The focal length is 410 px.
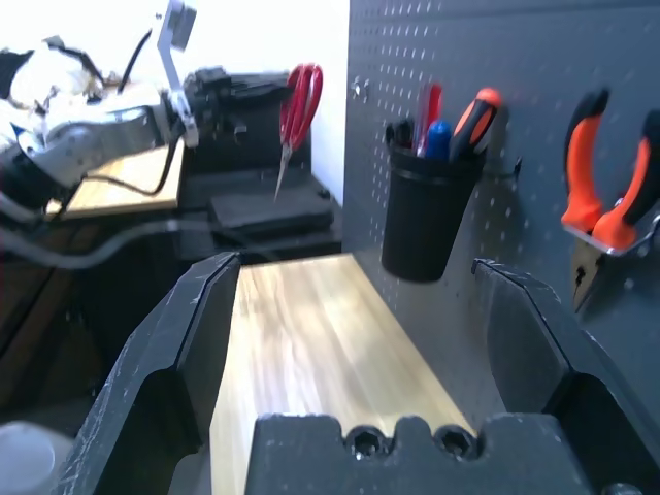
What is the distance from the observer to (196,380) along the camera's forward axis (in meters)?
0.086

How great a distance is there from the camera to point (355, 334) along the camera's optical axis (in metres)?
0.610

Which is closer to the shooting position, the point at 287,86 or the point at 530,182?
the point at 530,182

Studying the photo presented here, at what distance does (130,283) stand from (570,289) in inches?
34.53

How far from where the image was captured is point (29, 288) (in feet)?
5.095

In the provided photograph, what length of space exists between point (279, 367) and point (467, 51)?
0.432 m

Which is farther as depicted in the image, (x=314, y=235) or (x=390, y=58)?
(x=314, y=235)

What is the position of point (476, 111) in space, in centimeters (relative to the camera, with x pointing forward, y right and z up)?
(34.7, 13.1, 11.7)

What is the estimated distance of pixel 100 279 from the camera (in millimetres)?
916

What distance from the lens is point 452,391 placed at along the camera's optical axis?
501 mm

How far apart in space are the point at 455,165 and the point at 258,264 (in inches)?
30.66

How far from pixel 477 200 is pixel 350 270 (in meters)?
0.390

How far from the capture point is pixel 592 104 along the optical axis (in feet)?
0.727

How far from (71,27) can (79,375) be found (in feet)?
4.932

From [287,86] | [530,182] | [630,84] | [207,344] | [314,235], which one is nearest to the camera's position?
[207,344]

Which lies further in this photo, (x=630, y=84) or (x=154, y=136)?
(x=154, y=136)

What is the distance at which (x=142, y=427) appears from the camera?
74 mm

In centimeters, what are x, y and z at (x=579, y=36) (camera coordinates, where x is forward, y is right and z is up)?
(27.9, 17.6, 14.7)

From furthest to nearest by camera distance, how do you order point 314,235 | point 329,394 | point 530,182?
point 314,235 → point 329,394 → point 530,182

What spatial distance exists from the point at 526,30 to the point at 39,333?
169.4 cm

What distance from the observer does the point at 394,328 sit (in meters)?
0.625

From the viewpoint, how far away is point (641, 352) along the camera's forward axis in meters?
0.260

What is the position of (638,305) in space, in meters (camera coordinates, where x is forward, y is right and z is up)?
(0.259, 0.202, -0.037)
